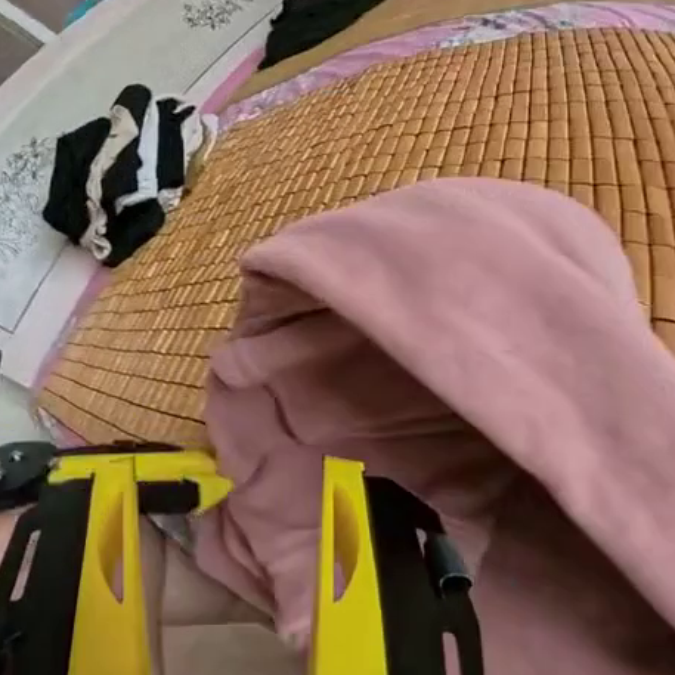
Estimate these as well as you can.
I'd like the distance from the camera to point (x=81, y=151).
0.789m
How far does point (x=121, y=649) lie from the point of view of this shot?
0.048m
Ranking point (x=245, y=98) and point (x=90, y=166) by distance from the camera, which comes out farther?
point (x=245, y=98)
